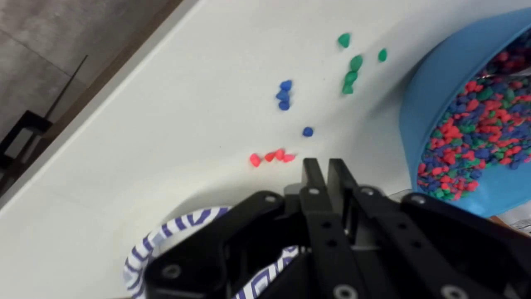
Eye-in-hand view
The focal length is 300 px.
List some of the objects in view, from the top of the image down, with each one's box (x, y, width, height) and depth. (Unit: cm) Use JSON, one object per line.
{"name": "blue bucket", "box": [399, 8, 132, 209], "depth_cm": 17.7}
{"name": "green pebble", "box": [338, 33, 12, 15], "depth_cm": 20.0}
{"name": "green pebble", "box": [350, 55, 13, 17], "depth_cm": 21.2}
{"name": "green pebble", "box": [344, 71, 14, 14], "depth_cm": 21.7}
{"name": "blue pebble", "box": [280, 80, 12, 11], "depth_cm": 21.3}
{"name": "green pebble", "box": [476, 87, 18, 14], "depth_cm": 21.4}
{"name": "green pebble", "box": [504, 88, 11, 12], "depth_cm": 22.2}
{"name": "blue pebble", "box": [275, 90, 15, 11], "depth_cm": 21.6}
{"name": "red pebble", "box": [466, 99, 13, 13], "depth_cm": 21.4}
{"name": "red pebble", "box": [249, 153, 12, 14], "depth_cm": 24.4}

